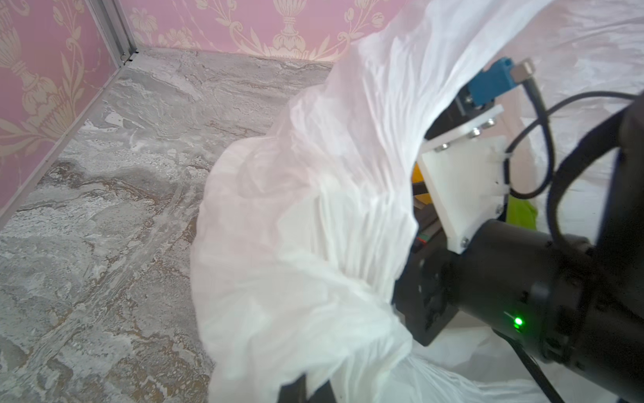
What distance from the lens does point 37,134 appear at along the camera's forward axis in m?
0.350

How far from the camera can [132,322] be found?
0.215 metres

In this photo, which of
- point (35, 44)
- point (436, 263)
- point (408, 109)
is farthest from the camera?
point (35, 44)

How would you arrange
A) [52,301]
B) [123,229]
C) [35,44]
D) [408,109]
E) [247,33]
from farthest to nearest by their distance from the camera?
[247,33]
[35,44]
[123,229]
[52,301]
[408,109]

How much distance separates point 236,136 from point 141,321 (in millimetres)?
241

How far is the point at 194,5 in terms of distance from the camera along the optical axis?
0.475 metres

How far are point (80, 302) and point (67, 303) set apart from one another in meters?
0.010

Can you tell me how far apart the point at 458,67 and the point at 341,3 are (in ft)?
1.560

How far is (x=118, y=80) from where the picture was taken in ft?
1.348

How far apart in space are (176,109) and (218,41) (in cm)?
21.3

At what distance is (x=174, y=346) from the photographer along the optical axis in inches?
8.25

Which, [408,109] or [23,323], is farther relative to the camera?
[23,323]

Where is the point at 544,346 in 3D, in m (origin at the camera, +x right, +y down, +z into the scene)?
(0.103, 0.063, 0.126)

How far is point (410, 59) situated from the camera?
0.329 ft

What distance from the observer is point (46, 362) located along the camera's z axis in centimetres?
19.0

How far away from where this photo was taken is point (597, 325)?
11.2 cm

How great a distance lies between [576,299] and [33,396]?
342 mm

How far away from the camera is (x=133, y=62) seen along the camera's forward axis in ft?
1.459

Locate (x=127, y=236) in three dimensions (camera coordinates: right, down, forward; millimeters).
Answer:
(-202, 34, 261)

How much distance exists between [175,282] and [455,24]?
0.880ft

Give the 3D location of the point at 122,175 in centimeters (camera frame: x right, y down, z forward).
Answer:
(-24.0, -2.9, 30.4)

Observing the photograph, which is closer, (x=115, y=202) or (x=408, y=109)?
(x=408, y=109)
